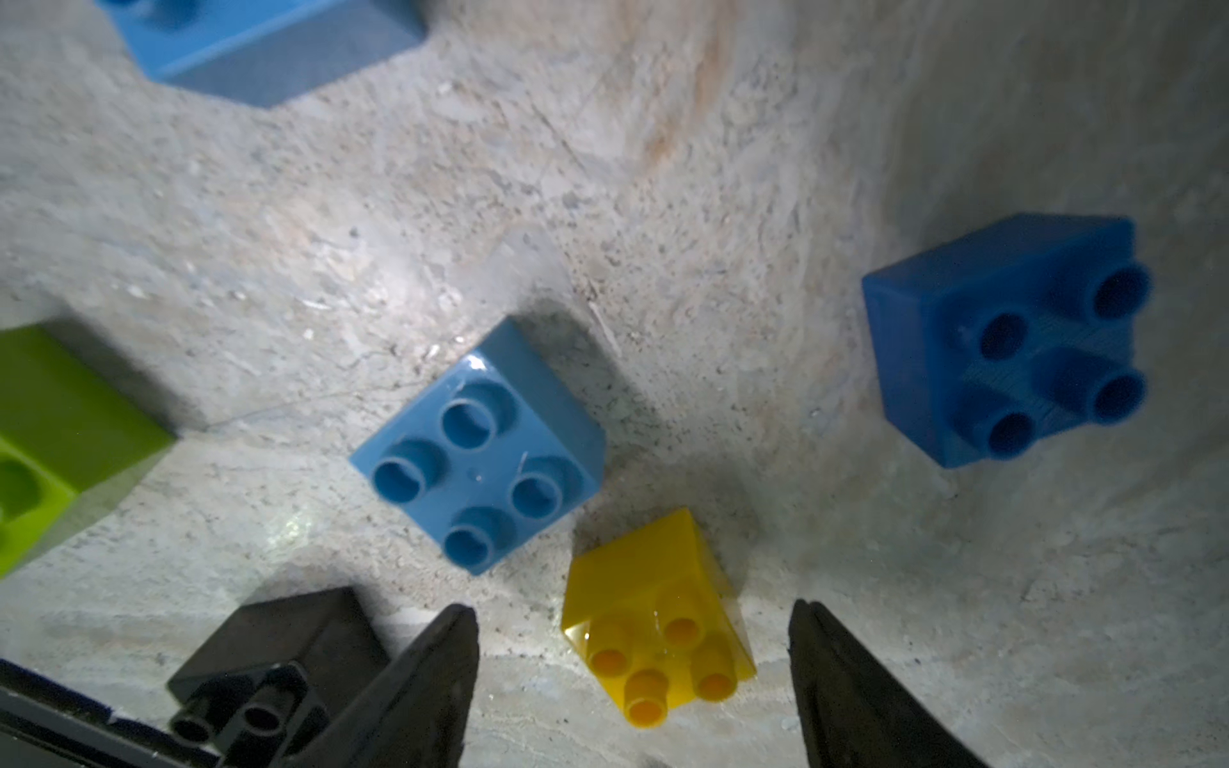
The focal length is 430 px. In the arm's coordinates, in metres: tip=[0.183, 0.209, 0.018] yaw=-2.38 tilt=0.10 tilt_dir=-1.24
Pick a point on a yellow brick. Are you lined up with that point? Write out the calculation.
Yellow brick: pixel (650, 606)
Where the gripper would land: (628, 625)
Offset right in the image ≈ 0.004 m
Offset up in the image ≈ 0.010 m
Image right, in the arm's axes = (cos(yaw), sin(yaw)) = (cos(-2.38), sin(-2.38)) = (-0.724, -0.690)
Image up, in the arm's axes = (-sin(yaw), cos(yaw)) = (0.690, -0.724)
Move = offset right × image right + offset up × image up = 0.004 × (-0.724, -0.690) + 0.010 × (0.690, -0.724) = (0.004, -0.010) m
New position = tip + move = (0.183, 0.209) + (0.004, -0.010) = (0.187, 0.199) m
Length of the move = √(0.004² + (-0.010)²) = 0.011 m
Lined up (within 0.02 m)? 0.011 < 0.02, so yes
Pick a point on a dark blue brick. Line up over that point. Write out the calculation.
Dark blue brick: pixel (1000, 315)
Where the gripper would land: (628, 625)
Offset right in the image ≈ 0.059 m
Offset up in the image ≈ 0.066 m
Image right, in the arm's axes = (cos(yaw), sin(yaw)) = (cos(-2.38), sin(-2.38)) = (-0.724, -0.690)
Image up, in the arm's axes = (-sin(yaw), cos(yaw)) = (0.690, -0.724)
Move = offset right × image right + offset up × image up = 0.059 × (-0.724, -0.690) + 0.066 × (0.690, -0.724) = (0.003, -0.088) m
New position = tip + move = (0.183, 0.209) + (0.003, -0.088) = (0.186, 0.121) m
Length of the move = √(0.003² + (-0.088)²) = 0.088 m
Lined up already (within 0.02 m)? 0.088 ≥ 0.02, so no
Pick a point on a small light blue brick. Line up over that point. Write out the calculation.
Small light blue brick: pixel (488, 457)
Where the gripper would land: (628, 625)
Offset right in the image ≈ -0.025 m
Offset up in the image ≈ 0.043 m
Image right, in the arm's axes = (cos(yaw), sin(yaw)) = (cos(-2.38), sin(-2.38)) = (-0.724, -0.690)
Image up, in the arm's axes = (-sin(yaw), cos(yaw)) = (0.690, -0.724)
Move = offset right × image right + offset up × image up = -0.025 × (-0.724, -0.690) + 0.043 × (0.690, -0.724) = (0.048, -0.014) m
New position = tip + move = (0.183, 0.209) + (0.048, -0.014) = (0.231, 0.195) m
Length of the move = √(0.048² + (-0.014)²) = 0.050 m
Lined up already (within 0.02 m)? 0.050 ≥ 0.02, so no
